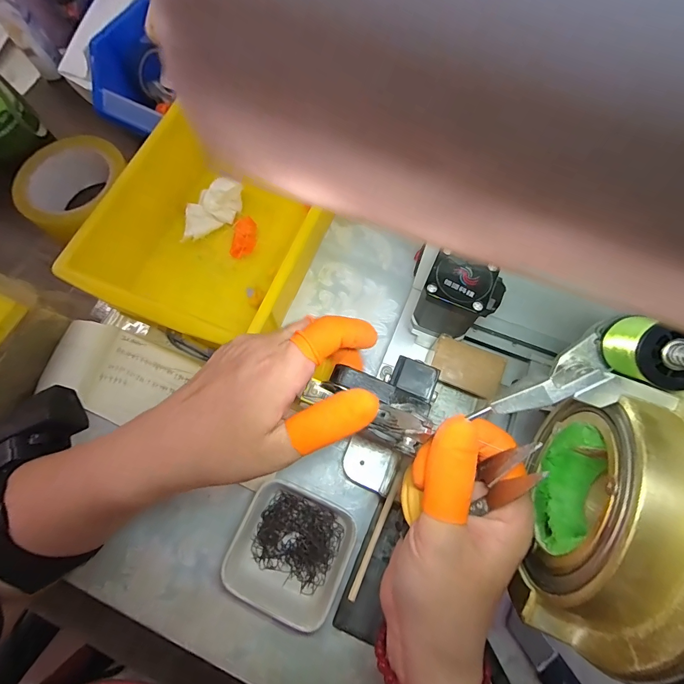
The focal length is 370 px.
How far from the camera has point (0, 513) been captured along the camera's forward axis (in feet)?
0.678

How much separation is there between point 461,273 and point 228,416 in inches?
6.68

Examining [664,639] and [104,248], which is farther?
[104,248]

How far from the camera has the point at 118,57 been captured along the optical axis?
39.2 centimetres

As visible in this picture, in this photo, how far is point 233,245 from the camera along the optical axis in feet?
1.203

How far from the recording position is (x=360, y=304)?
1.186ft

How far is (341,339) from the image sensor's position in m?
0.184

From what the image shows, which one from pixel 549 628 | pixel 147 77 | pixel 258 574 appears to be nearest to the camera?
pixel 549 628

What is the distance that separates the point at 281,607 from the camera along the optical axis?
0.272 meters

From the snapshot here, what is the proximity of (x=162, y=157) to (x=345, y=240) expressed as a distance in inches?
7.29

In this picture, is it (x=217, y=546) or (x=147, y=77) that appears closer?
(x=217, y=546)

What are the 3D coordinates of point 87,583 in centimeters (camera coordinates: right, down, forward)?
(-19.5, 18.5, 28.6)

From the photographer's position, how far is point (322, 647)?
0.890 feet

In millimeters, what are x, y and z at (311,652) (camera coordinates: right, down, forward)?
(-22, 225, 270)

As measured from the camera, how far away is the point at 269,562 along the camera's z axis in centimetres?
28.2

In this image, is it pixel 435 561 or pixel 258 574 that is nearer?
pixel 435 561

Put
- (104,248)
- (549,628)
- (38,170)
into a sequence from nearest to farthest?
(549,628)
(104,248)
(38,170)

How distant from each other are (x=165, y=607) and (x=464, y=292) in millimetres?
317

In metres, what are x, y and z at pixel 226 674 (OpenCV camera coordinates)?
(-0.083, 0.238, 0.268)

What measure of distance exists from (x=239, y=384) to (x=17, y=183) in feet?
1.189

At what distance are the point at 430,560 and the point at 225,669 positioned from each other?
0.218m

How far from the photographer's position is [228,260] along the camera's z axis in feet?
1.211

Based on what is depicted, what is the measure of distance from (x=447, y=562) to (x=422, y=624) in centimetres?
2.8
